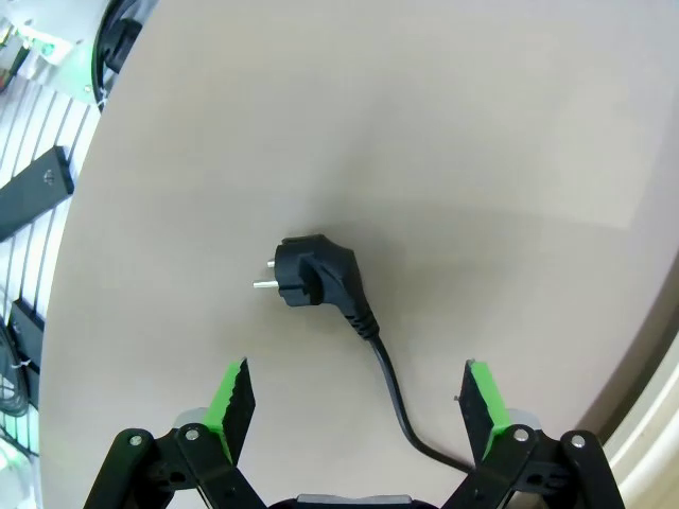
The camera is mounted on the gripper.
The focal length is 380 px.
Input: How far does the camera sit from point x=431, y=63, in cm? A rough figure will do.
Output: 19 cm
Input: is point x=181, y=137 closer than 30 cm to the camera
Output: Yep
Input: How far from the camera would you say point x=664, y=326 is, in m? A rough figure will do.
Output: 0.22 m
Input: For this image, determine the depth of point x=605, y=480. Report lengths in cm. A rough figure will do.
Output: 7 cm
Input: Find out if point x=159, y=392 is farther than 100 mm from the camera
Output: Yep
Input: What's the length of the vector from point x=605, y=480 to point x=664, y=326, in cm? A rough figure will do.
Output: 25 cm
